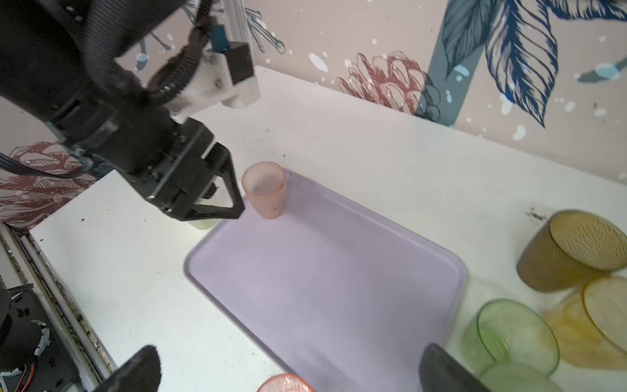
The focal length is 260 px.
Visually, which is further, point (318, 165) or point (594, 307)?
point (318, 165)

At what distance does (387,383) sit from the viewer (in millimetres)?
328

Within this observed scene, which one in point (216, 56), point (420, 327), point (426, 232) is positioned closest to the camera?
point (216, 56)

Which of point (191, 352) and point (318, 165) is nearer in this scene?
point (191, 352)

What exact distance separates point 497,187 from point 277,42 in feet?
2.10

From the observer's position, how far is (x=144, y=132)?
175mm

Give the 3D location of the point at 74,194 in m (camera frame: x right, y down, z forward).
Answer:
(-0.586, -0.005, 0.596)

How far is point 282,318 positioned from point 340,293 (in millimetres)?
91

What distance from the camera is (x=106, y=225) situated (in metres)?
0.49

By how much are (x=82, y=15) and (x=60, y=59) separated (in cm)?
3.2

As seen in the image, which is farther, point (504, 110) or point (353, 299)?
point (504, 110)

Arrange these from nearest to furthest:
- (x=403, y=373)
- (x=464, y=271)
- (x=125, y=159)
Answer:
(x=125, y=159)
(x=403, y=373)
(x=464, y=271)

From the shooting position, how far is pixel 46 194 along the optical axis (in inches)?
21.72

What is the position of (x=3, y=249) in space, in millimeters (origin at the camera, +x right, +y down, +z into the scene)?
(-612, 98, 465)

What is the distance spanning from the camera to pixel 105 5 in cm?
11.4

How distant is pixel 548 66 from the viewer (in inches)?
18.85

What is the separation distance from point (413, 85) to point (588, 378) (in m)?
0.53

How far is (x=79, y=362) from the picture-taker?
1.136 feet

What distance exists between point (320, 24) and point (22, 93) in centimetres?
65.4

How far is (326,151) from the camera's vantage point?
583 mm

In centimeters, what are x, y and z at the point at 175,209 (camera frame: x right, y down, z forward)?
(-10.4, 0.9, 19.0)

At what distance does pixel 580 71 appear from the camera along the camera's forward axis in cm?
46.3

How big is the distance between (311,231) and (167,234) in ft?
0.90
